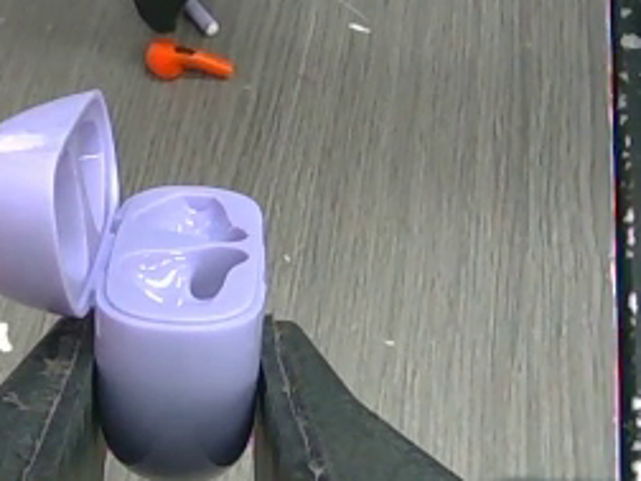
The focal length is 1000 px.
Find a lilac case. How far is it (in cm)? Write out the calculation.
Position in the image: (166, 265)
Edge pixels: (23, 113), (251, 416)
Size in pixels = √((251 - 23)² + (416 - 113)²) = 379 px
Actual size ≈ 4.6 cm
Distance = focal length × actual size / size in pixels = 1000 × 4.6 / 379 = 12.1 cm
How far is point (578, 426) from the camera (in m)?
0.29
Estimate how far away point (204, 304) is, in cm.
11.4
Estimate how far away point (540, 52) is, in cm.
38.1
